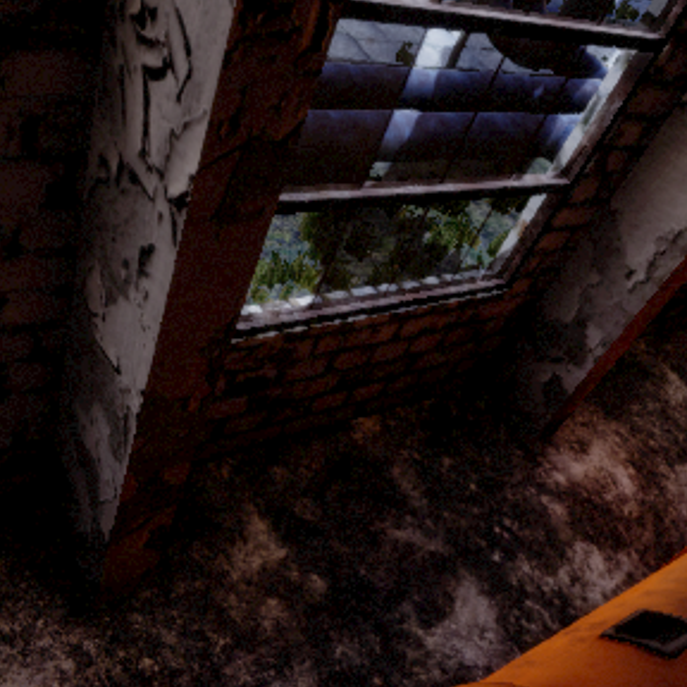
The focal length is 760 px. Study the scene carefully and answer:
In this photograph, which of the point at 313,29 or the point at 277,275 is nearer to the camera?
the point at 313,29

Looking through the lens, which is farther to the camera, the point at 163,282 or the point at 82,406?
the point at 82,406

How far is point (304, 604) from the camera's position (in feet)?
17.5

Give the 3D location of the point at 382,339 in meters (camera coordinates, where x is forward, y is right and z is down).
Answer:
(6.11, 0.31, 0.01)

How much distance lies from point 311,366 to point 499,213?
690 centimetres

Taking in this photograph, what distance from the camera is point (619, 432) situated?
8235mm

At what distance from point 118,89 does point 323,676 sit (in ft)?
12.4

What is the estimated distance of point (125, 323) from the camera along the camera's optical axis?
11.6ft

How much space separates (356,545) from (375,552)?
17cm

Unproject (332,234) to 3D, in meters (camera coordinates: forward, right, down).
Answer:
(9.16, -0.13, -1.19)

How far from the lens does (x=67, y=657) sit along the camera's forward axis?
447 cm

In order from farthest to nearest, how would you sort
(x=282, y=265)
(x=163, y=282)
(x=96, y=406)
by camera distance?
(x=282, y=265) → (x=96, y=406) → (x=163, y=282)

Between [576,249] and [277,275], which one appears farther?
[277,275]

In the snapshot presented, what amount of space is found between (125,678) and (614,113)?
507cm

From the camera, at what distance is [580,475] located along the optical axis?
7512 mm

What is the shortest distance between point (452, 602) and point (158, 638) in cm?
234

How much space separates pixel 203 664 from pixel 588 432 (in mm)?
4967

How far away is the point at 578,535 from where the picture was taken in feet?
22.9

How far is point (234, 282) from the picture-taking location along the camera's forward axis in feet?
10.9

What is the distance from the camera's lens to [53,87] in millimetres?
3198

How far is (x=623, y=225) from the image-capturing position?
651cm

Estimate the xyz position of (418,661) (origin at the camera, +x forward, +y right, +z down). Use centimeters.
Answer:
(530, 55, 234)

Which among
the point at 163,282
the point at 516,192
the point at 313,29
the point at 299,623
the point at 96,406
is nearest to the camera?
the point at 313,29
